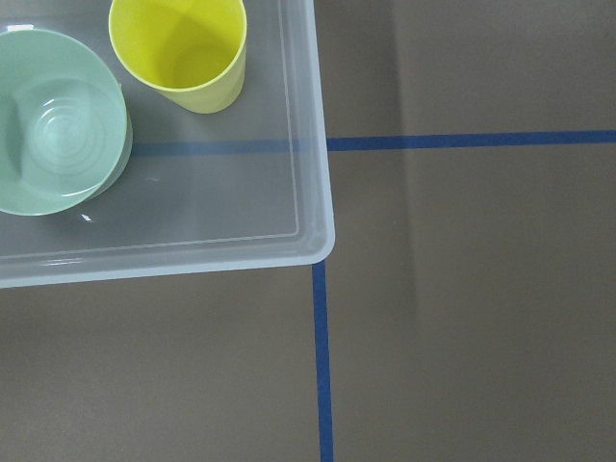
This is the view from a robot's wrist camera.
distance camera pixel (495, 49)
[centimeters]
34.7 centimeters.
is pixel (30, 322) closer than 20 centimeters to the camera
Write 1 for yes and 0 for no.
0
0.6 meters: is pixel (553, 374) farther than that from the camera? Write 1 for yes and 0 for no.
0
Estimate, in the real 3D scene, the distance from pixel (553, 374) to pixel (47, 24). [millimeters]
468 millimeters.
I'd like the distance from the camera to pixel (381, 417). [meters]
0.339 meters.
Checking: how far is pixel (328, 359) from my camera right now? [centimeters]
33.8 centimeters.
